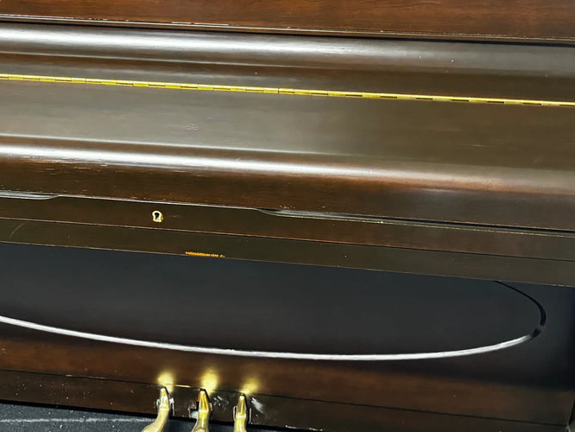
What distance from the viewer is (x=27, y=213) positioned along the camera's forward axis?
113 centimetres

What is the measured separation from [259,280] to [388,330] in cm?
23

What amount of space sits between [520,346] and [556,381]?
0.10 meters

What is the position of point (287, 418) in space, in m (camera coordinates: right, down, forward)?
(0.00, 0.37, 1.67)

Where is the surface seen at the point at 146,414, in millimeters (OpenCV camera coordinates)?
(-277, 384, 1724)

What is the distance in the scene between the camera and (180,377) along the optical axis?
5.36 ft

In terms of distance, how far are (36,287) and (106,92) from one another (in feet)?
1.65

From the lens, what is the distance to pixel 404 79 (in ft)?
4.04

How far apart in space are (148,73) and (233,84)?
0.42ft

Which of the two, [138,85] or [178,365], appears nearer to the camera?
[138,85]

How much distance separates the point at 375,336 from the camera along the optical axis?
5.02 ft

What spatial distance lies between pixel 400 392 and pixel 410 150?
66 centimetres

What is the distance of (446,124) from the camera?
3.71ft

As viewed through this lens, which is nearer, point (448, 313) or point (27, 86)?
point (27, 86)

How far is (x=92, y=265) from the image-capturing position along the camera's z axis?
1.50m

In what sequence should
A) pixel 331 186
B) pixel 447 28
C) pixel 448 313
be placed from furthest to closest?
1. pixel 448 313
2. pixel 447 28
3. pixel 331 186

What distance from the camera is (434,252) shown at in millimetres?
1105

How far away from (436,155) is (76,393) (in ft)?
3.14

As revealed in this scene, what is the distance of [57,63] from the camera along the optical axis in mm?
1266

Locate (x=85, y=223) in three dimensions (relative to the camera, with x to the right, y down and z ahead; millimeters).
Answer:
(-265, 10, 1133)

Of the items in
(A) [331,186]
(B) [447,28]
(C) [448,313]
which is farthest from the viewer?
(C) [448,313]

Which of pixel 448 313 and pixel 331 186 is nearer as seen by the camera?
pixel 331 186

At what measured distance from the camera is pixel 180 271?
1492 millimetres
